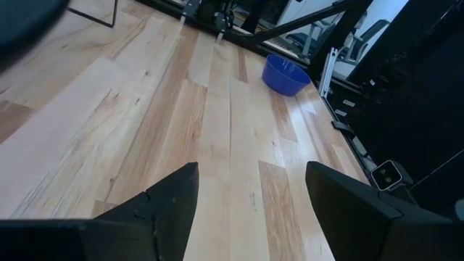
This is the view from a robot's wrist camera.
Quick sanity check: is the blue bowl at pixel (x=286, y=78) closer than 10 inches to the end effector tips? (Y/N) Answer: N
